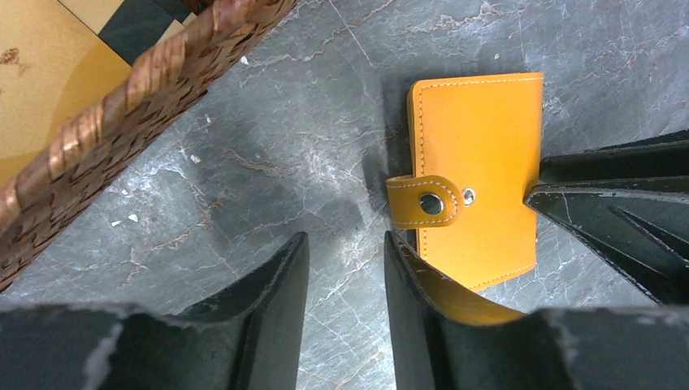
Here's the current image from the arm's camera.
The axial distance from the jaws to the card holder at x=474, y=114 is 45 mm.
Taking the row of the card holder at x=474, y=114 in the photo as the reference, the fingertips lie below it.
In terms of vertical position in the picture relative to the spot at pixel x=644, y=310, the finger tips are further up.
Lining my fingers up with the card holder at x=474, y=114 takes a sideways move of 57 mm to the right.
